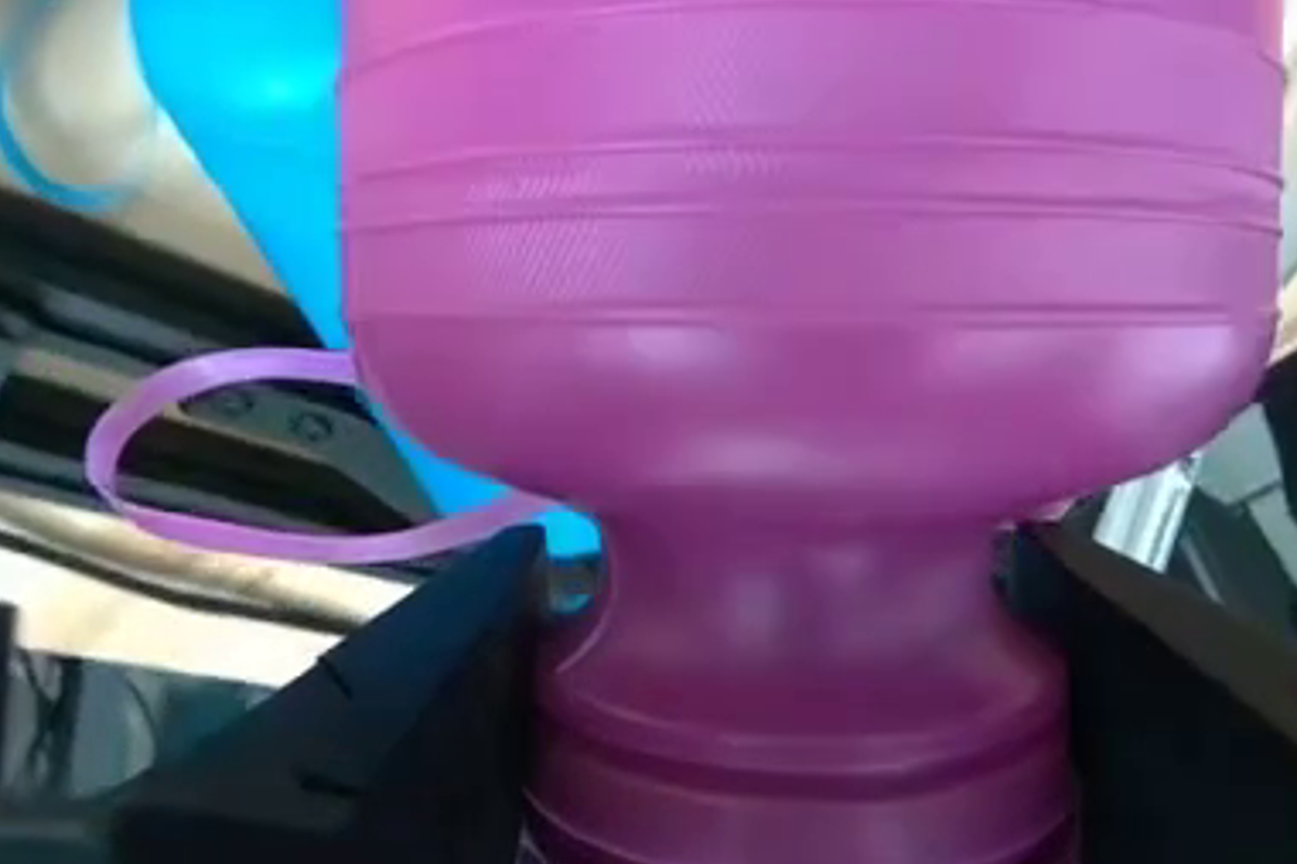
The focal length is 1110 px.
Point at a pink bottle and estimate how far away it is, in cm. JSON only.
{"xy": [814, 73], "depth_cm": 6.9}
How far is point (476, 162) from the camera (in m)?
0.076
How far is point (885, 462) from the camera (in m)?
0.073
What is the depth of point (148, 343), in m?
0.229
